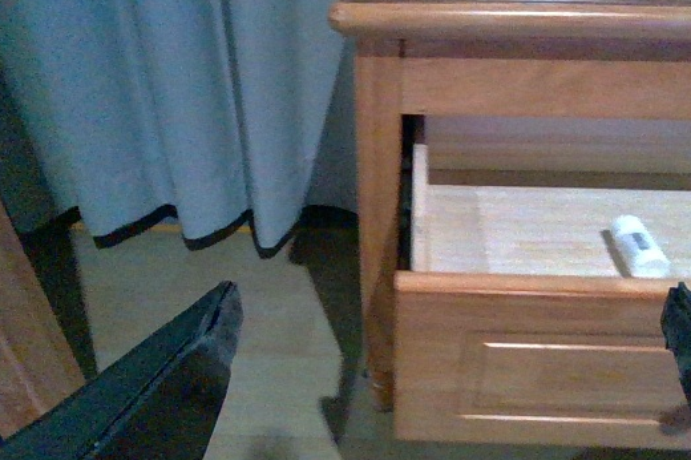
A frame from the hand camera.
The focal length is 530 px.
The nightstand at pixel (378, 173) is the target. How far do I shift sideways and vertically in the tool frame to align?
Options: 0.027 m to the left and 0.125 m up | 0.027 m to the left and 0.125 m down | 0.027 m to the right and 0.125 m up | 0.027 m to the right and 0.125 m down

0.027 m to the left and 0.125 m down

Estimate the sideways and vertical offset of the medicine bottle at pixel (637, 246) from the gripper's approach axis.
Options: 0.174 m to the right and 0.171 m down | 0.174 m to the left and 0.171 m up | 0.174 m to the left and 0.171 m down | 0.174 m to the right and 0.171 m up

0.174 m to the right and 0.171 m down

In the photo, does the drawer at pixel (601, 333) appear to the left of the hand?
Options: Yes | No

No

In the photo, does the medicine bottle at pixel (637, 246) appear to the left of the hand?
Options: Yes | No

No

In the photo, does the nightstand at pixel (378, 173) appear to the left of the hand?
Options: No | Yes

Yes

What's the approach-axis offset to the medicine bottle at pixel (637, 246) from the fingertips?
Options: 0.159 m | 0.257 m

0.257 m

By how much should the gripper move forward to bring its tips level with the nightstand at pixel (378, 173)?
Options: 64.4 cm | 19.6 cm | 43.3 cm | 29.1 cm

29.1 cm

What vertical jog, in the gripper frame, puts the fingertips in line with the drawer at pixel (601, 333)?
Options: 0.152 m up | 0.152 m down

0.152 m down

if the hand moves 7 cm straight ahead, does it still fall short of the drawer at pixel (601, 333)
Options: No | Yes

Yes

